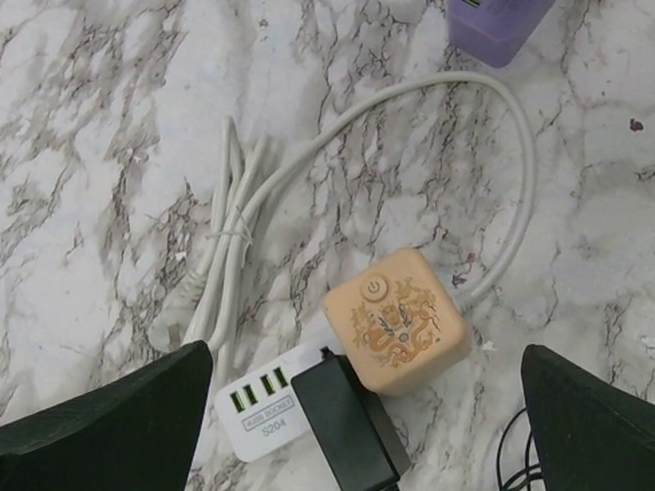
Input: After mirroring the image left-to-right, on which side of the gripper, right or left, would the purple power strip near column 501, row 3 sit?
Output: left
Input: If you stood in front of the camera looking at it, would the purple power strip near column 501, row 3 be on your left?
Output: yes
Input: Rotating the picture 90 degrees counterclockwise, which would sit farther right, the white power strip near column 260, row 412 or the purple power strip near column 501, row 3?
Output: the white power strip
Input: If the white power strip near column 260, row 412 and the black adapter near column 362, row 446 swapped places, which way would the white power strip near column 260, row 412 have to move across the image, right or left?
Output: right
Input: Which way, right or left, should a helper shove the white power strip near column 260, row 412, as seen by the camera, so the gap between it and the gripper shrinks?
Output: right
